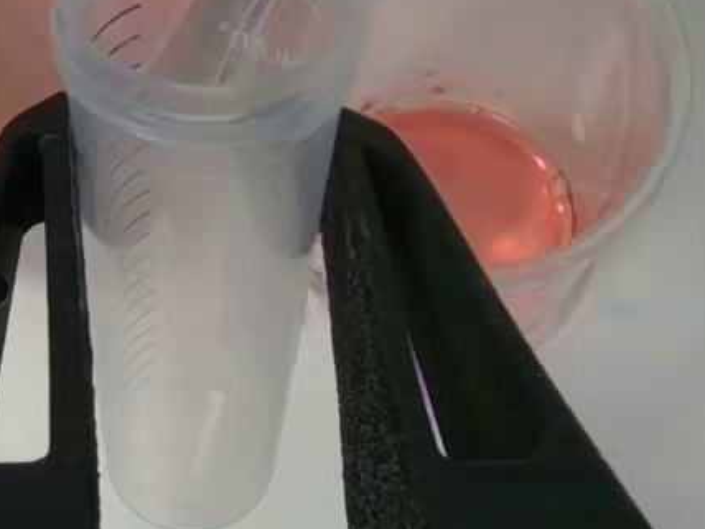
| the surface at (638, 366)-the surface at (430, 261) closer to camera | The surface at (430, 261) |
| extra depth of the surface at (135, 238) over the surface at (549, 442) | 0.030 m |
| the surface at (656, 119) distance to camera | 0.211 m |
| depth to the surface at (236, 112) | 0.103 m |
